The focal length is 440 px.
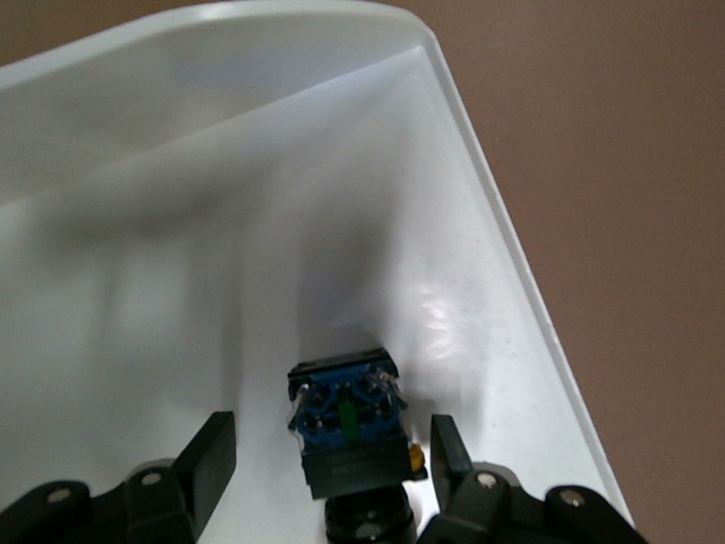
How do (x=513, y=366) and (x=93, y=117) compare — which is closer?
(x=93, y=117)

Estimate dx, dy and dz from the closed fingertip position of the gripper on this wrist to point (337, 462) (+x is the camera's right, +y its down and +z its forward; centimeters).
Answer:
(0.2, -0.1, -2.9)

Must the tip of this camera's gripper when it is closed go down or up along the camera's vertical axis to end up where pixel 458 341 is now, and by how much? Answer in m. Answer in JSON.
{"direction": "up", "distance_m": 0.034}

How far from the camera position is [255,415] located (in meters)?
0.165

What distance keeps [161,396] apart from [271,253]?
2.67 inches

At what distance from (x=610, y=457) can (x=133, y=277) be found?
31.6cm

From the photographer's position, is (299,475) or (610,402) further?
(610,402)

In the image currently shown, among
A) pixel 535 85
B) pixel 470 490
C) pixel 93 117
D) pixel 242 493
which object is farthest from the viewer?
pixel 535 85

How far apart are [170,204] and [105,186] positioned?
25 mm

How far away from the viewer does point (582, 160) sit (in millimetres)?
303

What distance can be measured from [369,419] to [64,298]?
0.124 meters

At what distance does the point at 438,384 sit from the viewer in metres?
0.166

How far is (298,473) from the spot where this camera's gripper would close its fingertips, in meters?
0.021

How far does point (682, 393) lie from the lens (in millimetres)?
302

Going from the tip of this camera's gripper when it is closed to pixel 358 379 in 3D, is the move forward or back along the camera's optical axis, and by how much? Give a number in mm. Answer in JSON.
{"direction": "back", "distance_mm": 26}

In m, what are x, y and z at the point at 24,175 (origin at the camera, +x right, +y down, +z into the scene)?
(-0.117, -0.034, 0.149)

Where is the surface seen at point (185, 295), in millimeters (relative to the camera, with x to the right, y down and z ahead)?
(-68, 8, 166)

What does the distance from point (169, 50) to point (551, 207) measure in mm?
261

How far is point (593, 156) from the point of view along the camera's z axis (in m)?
0.303

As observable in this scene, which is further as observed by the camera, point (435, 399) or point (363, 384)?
point (435, 399)

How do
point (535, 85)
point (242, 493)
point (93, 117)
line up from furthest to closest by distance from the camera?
point (535, 85) → point (242, 493) → point (93, 117)

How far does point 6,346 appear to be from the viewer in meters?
0.163

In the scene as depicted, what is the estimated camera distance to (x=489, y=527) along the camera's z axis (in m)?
0.091

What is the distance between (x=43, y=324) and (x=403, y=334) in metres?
0.136

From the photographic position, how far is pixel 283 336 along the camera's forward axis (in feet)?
0.545

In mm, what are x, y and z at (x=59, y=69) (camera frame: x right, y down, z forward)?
(-74, -50, 106)

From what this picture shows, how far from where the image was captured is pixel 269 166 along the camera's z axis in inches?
6.59
